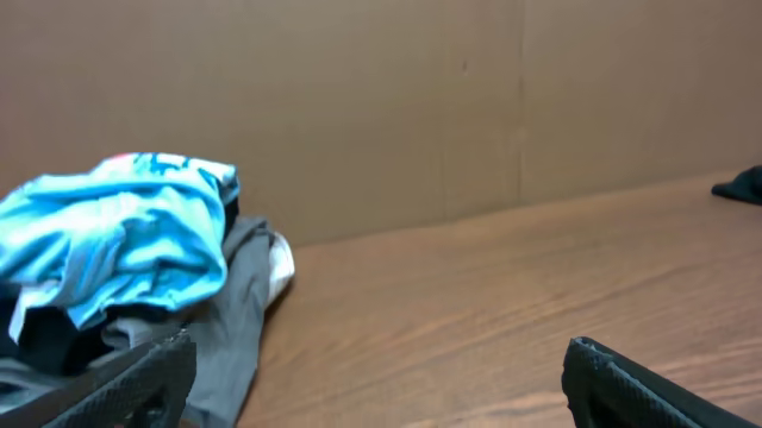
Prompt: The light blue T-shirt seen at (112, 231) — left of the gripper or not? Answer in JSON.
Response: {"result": true}

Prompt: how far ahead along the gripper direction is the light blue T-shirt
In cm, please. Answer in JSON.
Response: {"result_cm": 17.7}

